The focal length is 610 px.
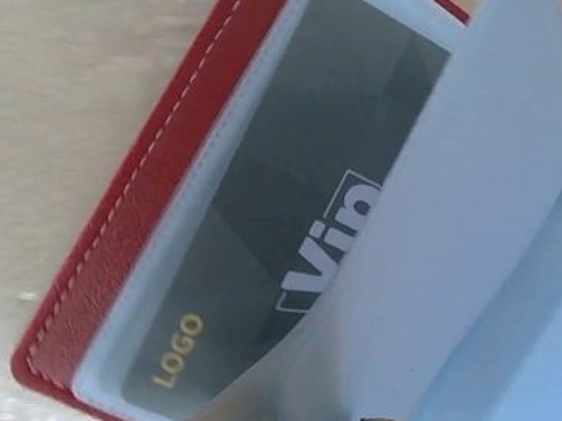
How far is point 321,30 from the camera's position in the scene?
0.378ft

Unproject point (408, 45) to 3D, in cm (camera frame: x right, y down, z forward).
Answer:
(2.5, -3.2, 11.7)

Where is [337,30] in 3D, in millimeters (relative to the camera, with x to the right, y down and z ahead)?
(11, -34, 115)

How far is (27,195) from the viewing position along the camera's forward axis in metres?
0.119

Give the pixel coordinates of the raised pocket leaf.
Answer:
[491, 204]

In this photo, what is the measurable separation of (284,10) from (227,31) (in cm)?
1.1

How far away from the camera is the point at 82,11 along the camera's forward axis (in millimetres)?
116

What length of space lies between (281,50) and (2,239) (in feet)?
0.212

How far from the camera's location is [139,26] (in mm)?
117

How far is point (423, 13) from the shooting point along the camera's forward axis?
11.8 cm

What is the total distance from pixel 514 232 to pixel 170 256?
6.9cm

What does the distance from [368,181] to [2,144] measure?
0.228 ft

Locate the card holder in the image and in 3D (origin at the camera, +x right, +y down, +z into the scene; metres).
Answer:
(113, 252), at (-0.032, 0.008, 0.119)

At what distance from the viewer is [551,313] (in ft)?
0.408

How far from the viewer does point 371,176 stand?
0.117m

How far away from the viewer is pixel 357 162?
0.381 ft

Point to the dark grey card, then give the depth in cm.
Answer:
[274, 173], 11.6 cm
